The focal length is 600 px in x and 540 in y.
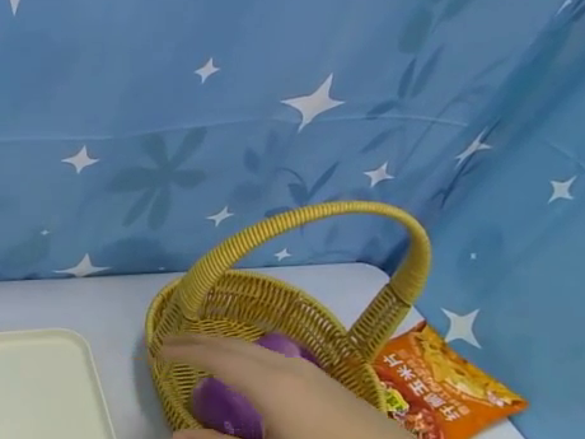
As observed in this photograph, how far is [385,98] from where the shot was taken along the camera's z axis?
2.097 feet

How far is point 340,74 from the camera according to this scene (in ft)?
1.922

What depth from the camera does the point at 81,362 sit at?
1.748 ft

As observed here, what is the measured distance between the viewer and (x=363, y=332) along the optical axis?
58.5cm

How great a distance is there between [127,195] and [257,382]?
28.0 cm

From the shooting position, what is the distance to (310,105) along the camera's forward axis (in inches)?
23.35

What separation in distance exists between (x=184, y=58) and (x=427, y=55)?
24.4 centimetres

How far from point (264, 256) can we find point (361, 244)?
0.395ft

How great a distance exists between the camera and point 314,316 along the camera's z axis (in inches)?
24.90

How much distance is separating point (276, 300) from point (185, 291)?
0.229 metres

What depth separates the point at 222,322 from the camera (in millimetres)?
651

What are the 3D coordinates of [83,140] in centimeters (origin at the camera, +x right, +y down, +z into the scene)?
(-16.6, -7.5, 48.0)

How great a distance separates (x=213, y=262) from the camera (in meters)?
0.417

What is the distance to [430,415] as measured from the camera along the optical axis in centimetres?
61.8

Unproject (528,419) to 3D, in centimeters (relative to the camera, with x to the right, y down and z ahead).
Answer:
(22.3, 22.1, 67.1)

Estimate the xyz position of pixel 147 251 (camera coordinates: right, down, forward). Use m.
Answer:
(-0.152, 0.037, 0.645)
